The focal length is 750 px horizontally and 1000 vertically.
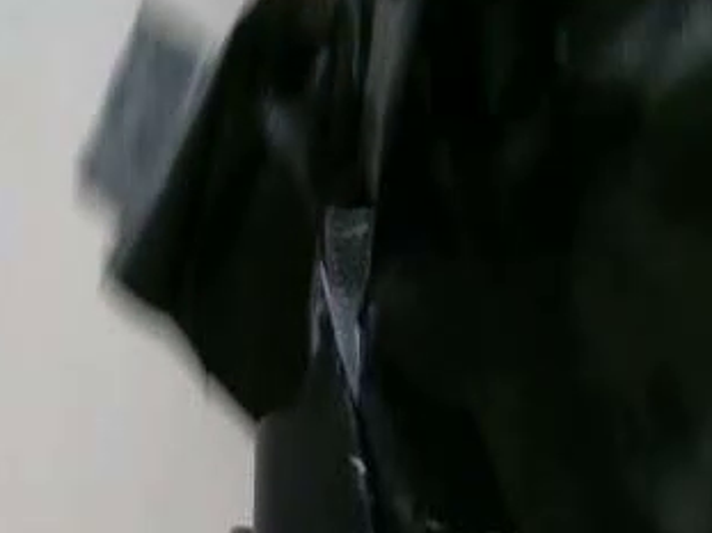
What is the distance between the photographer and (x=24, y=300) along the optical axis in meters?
0.42

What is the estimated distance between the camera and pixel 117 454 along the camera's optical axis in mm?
421

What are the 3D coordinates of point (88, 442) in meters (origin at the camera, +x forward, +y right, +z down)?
(0.430, -0.163, 0.080)

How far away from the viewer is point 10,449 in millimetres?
467

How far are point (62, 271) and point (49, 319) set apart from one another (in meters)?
0.03

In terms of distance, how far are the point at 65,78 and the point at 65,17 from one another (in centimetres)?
2.2

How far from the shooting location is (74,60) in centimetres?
35.8

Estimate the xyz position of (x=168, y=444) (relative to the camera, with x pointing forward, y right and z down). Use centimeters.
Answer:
(40.0, -10.5, 7.5)

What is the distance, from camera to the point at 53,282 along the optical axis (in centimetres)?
40.6

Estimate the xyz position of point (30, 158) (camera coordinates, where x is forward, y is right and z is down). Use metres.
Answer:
(0.388, -0.175, -0.044)

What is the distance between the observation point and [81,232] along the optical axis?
38.7cm

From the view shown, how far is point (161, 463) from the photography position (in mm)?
407

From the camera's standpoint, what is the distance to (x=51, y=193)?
38.8 centimetres

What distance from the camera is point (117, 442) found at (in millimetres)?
419
